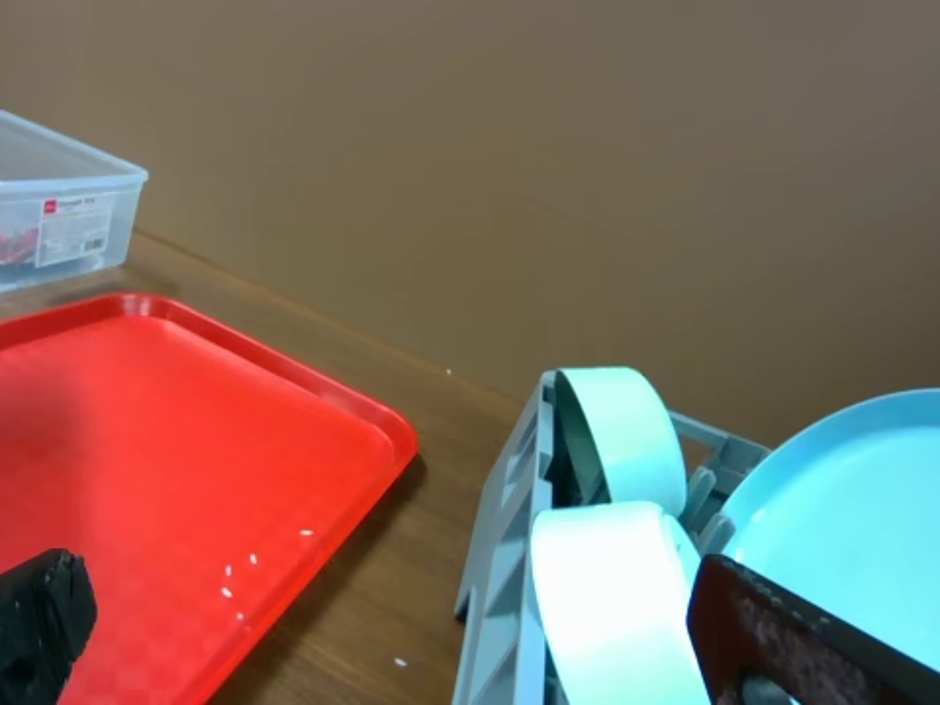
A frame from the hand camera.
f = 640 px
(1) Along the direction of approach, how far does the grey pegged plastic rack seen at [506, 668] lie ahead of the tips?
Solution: 8.5 cm.
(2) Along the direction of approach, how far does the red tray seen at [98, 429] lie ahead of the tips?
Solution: 27.3 cm.
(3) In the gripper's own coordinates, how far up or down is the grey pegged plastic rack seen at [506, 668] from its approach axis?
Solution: 12.3 cm down.
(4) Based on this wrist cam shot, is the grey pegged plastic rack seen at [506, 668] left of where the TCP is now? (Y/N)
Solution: N.
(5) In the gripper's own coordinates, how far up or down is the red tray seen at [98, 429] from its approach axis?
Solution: 14.1 cm down.
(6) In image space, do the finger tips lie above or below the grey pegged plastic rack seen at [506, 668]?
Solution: Above.
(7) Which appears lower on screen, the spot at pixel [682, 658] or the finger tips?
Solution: The spot at pixel [682, 658].
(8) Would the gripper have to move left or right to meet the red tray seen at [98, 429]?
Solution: Left.
